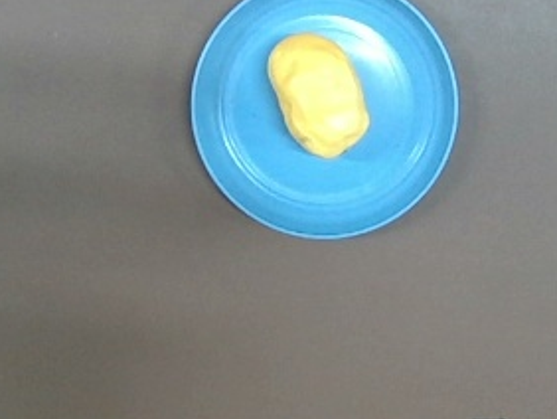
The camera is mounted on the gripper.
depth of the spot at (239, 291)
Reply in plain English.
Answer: From the viewpoint of this photo, the spot at (239, 291) is 629 millimetres away.
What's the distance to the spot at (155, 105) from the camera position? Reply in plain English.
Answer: In camera coordinates, the spot at (155, 105) has a depth of 596 millimetres.
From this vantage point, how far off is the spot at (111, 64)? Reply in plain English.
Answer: The spot at (111, 64) has a depth from the camera of 591 millimetres.
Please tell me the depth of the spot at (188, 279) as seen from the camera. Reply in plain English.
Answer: Judging by eye, the spot at (188, 279) is 630 millimetres from the camera.
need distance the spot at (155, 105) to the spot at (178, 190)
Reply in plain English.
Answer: The direct distance between the spot at (155, 105) and the spot at (178, 190) works out to 70 millimetres.
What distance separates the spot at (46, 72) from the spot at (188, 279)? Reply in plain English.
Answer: The Euclidean distance from the spot at (46, 72) to the spot at (188, 279) measures 200 millimetres.
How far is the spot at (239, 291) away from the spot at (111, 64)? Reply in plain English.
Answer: The Euclidean distance from the spot at (239, 291) to the spot at (111, 64) measures 208 millimetres.
